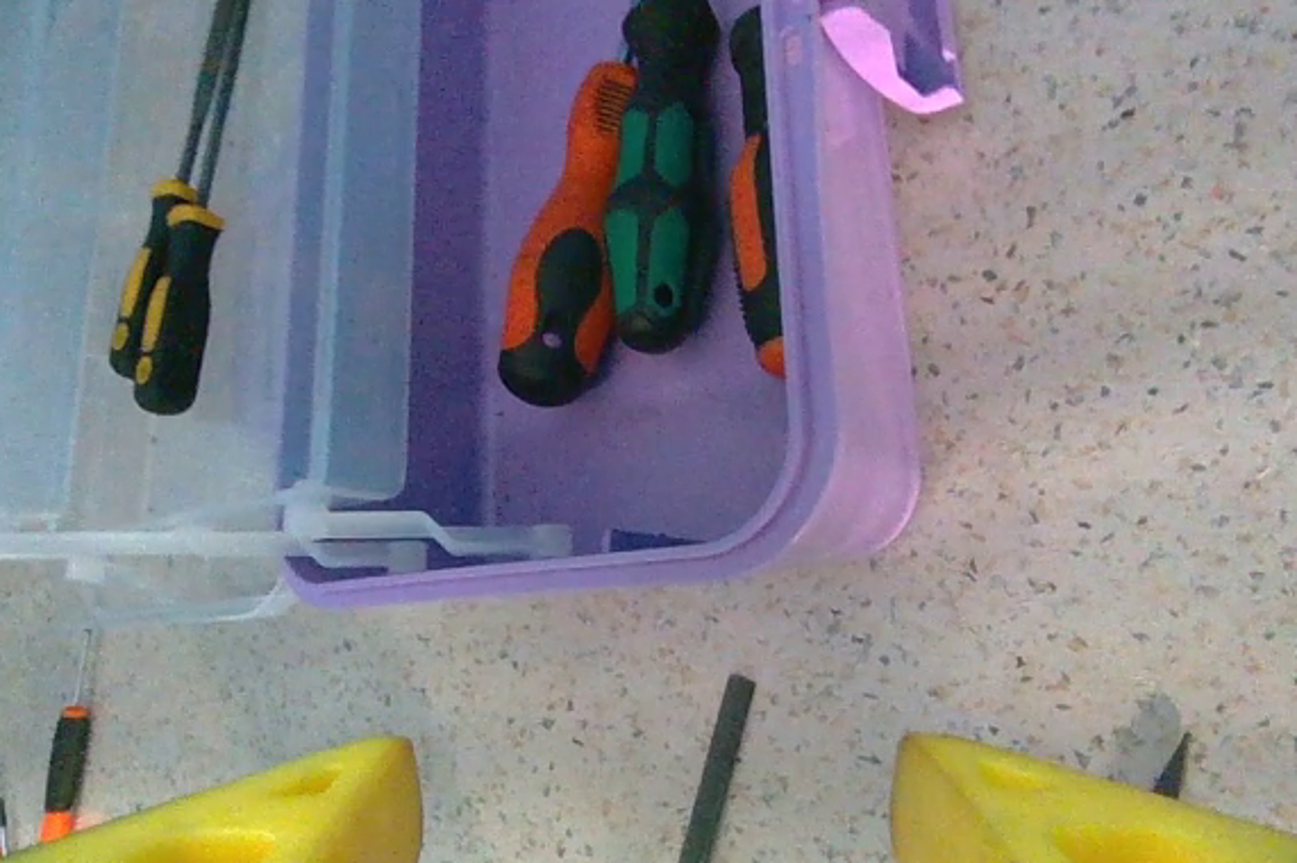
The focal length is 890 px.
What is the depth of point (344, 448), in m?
0.181
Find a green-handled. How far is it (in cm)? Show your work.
Position in the image: (662, 228)
Opposite edges: (619, 168), (712, 169)
Span in pixels = sqrt((712 - 619)**2 + (169 - 168)**2) = 93 px
True span ~ 2.5 cm
Distance from the camera = focal length * true span / span in pixels = 890 * 2.5 / 93 = 23.9 cm
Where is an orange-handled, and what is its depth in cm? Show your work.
Position in the image: (559, 289)
Opposite edges: (548, 404), (591, 69)
Span in pixels = sqrt((591 - 548)**2 + (404 - 69)**2) = 338 px
True span ~ 9.9 cm
Distance from the camera = focal length * true span / span in pixels = 890 * 9.9 / 338 = 26.1 cm
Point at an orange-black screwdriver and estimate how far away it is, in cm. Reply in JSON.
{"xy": [752, 187], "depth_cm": 20.6}
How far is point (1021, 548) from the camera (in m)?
0.190
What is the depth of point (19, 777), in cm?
45.0
